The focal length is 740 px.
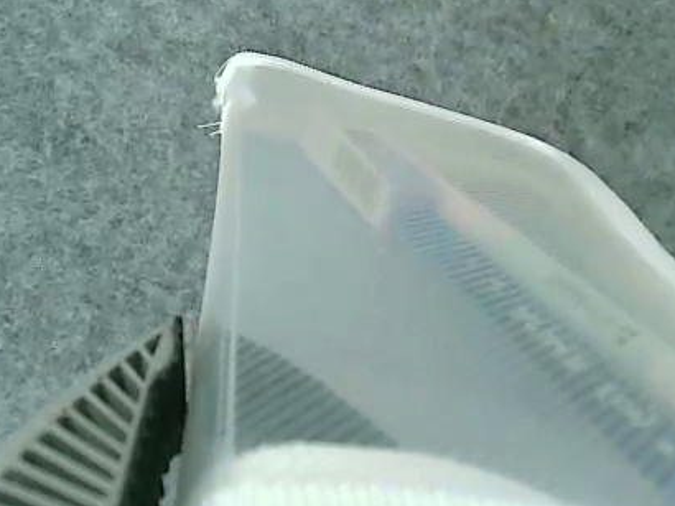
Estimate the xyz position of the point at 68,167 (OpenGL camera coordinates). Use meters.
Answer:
(-0.091, 0.029, -0.244)

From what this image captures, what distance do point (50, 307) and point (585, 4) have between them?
217 millimetres

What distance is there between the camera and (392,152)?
253 millimetres

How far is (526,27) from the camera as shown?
10.78 inches

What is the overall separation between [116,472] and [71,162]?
17.2 cm

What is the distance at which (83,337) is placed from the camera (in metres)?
0.245

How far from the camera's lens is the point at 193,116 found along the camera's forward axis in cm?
25.1

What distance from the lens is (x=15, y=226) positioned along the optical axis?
0.240 meters

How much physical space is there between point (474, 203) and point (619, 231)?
0.196ft

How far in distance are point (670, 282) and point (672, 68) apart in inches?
3.08

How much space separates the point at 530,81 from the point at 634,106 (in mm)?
40

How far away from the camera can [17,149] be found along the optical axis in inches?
9.46

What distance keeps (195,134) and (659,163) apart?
16.8 centimetres

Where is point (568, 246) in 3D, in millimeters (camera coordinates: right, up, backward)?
(77, 2, -257)

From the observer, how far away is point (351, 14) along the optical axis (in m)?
0.262

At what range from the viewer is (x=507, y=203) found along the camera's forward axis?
0.258m

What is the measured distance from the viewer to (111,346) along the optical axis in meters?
0.246

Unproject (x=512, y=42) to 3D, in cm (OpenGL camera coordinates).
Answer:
(6.2, 7.5, -27.3)
